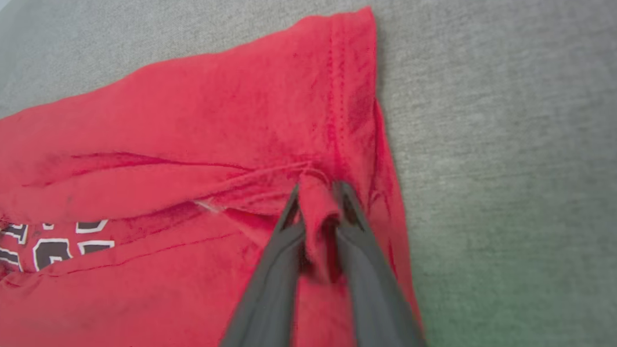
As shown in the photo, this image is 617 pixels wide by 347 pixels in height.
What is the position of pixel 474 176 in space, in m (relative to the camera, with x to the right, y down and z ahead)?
(0.056, 0.001, 0.094)

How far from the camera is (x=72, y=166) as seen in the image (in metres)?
0.162

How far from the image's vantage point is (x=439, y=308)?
0.094 m

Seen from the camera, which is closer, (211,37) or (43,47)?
(211,37)

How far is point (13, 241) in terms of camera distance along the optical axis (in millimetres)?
195

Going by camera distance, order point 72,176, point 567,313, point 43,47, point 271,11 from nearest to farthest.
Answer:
1. point 567,313
2. point 271,11
3. point 72,176
4. point 43,47

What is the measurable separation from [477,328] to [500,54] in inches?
3.63

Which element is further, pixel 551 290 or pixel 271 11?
pixel 271 11

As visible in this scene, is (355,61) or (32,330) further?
(32,330)

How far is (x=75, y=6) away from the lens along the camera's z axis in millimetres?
235

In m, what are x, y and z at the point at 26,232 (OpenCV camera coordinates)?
(-0.190, 0.040, 0.189)

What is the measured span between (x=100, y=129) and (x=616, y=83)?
8.25 inches

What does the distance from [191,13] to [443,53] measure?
0.137 m

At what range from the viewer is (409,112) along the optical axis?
0.104 metres

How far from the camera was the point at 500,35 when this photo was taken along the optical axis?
9.5 cm

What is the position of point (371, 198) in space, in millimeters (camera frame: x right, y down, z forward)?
(23, 9, 102)

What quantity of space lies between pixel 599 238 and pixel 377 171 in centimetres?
6.9

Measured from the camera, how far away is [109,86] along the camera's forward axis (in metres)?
0.158

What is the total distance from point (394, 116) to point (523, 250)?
6.1cm

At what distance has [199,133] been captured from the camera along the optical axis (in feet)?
0.398

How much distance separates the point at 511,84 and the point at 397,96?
0.123 feet

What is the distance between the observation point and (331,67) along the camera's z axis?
0.342 feet

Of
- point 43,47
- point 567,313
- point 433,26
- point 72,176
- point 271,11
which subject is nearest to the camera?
point 567,313
